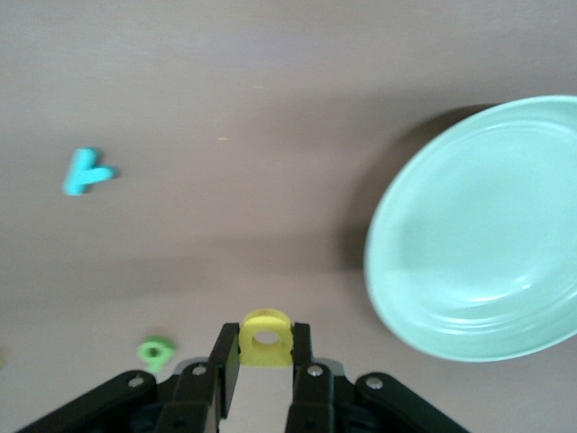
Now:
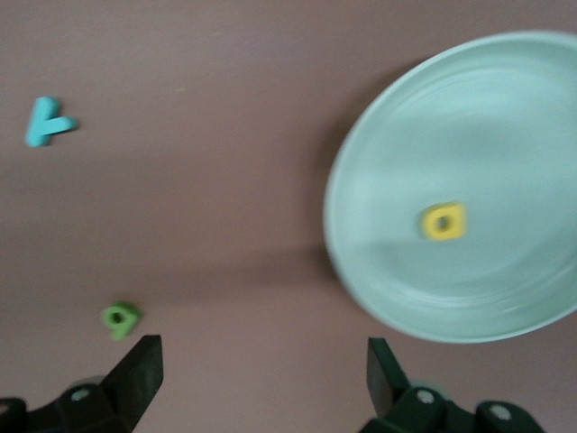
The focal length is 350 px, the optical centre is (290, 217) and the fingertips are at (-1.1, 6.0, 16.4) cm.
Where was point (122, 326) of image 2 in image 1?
[158, 360]
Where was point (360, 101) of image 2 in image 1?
[397, 149]
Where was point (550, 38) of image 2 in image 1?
out of view
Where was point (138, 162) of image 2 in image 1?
[176, 208]
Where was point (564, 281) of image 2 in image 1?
out of view
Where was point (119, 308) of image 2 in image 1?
[155, 343]
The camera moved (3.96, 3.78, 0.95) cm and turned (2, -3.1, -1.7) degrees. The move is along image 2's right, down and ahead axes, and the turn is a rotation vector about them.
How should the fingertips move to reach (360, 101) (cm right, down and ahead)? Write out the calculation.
Match in image 1: (397, 149)
Lens distortion: small
Without the rotation = (397, 149) rotated by (-2, 3.1, 1.7) degrees = (419, 164)
Disparity in y = 164 − 101 = 63 px
Pixels from centre = 164 − 217 = -53 px
Depth = (focal length × move down − pixels from centre × move ahead) ÷ disparity = (350 × 3.78 − (-53) × 0.95) ÷ 63 = (1323 − (-50.35)) ÷ 63 = 1373.35 ÷ 63 = 21.8 cm
Right of the camera = (x − centre x) × depth ÷ focal length = (360 − 290) × 21.8 ÷ 350 = 4.4 cm
Down from the camera = (y − centre y) × depth ÷ focal length = (101 − 217) × 21.8 ÷ 350 = -7.2 cm
Offset = (right, down, depth) − fingertips = (4.4, -7.2, 21.8) − (-1.1, 6.0, 16.4) = (5.5, -13.2, 5.4) cm
Between the fingers? no
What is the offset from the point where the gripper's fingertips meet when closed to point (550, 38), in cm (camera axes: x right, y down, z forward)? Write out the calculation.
Match in image 1: out of view, so can't triangulate
Estimated depth ≈ 18.0 cm
Right of the camera ≈ 13.5 cm
Down from the camera ≈ -9.3 cm
Offset = (right, down, depth) − fingertips = (13.5, -9.3, 18.0) − (-1.1, 6.0, 16.4) = (14.6, -15.3, 1.6) cm
Between the fingers? no
